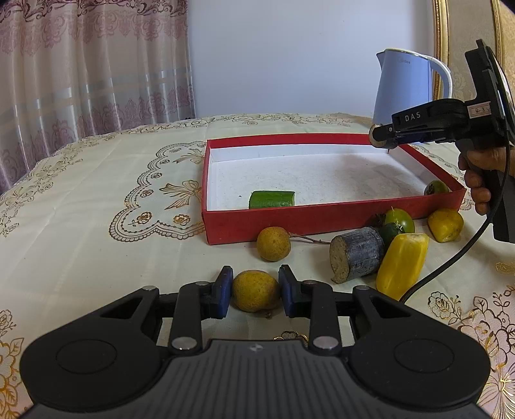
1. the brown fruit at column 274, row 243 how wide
2.7 centimetres.
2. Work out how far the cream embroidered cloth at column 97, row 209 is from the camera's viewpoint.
25.2 centimetres.
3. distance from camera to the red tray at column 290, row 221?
19.5 centimetres.
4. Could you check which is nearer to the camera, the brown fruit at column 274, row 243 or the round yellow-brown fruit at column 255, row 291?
The round yellow-brown fruit.
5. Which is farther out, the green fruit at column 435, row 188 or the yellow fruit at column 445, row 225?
The green fruit.
